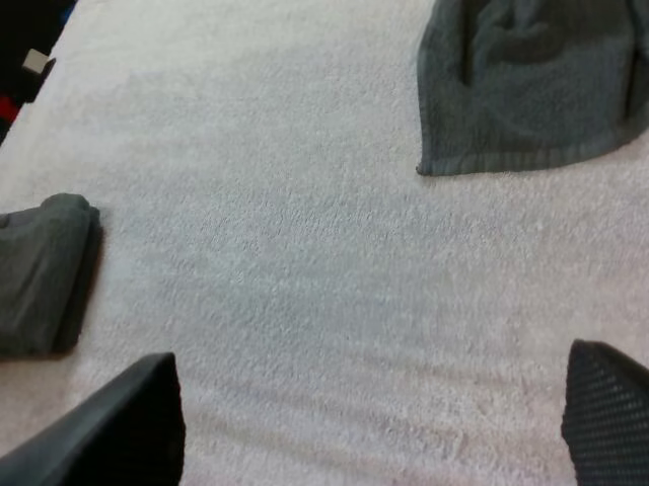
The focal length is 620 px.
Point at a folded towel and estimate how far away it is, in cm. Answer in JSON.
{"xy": [41, 274], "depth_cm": 54.1}
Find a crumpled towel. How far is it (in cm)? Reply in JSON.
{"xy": [532, 82], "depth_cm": 47.2}
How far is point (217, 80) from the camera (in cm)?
65.4
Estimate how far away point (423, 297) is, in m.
0.44
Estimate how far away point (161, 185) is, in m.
0.62
